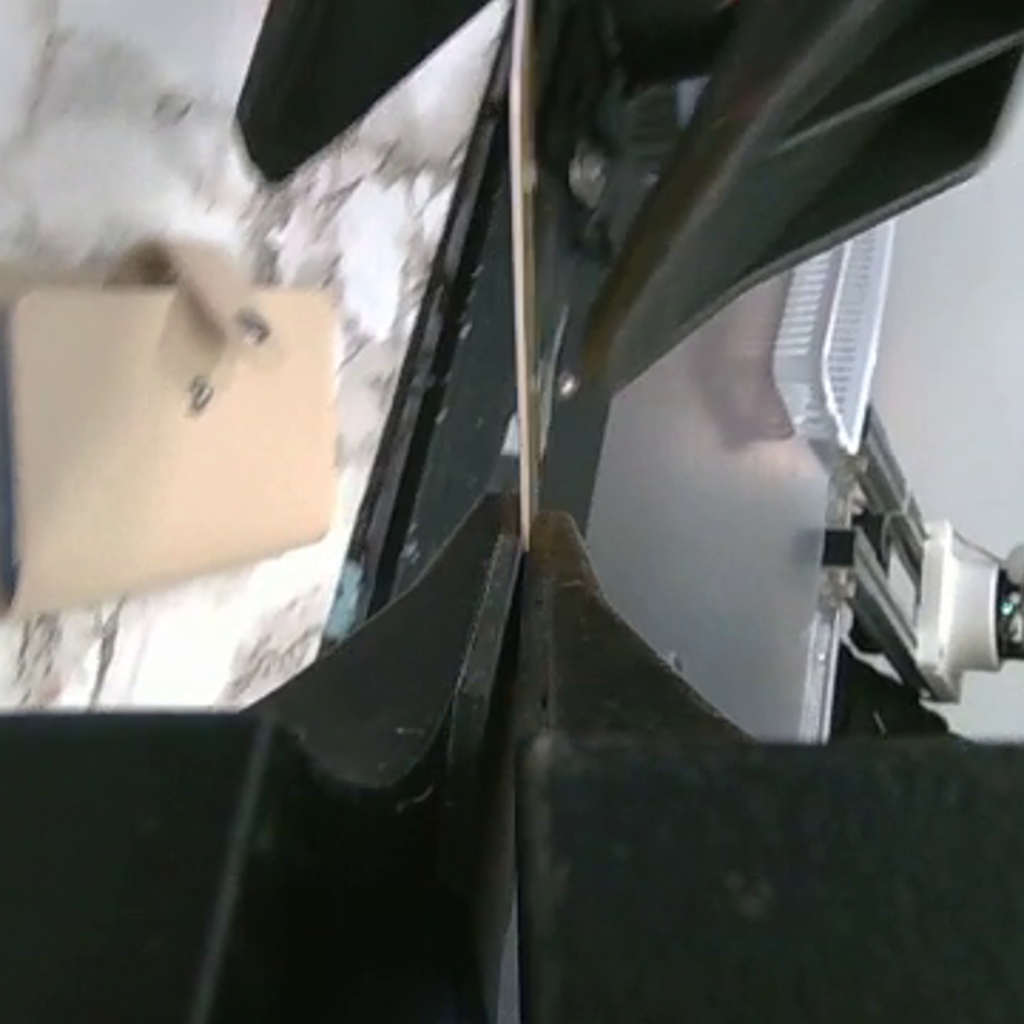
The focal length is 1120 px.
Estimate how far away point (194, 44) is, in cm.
30.9
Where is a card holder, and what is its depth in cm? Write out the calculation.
Location: (149, 399)
Opposite edges: (136, 252), (178, 582)
Apparent size = sqrt((178 - 136)^2 + (582 - 252)^2) = 333 px
Actual size ≈ 8.6 cm
Distance from the camera = focal length * actual size / apparent size = 1120 * 8.6 / 333 = 28.9 cm
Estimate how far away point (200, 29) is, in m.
0.31
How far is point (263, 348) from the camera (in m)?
0.30
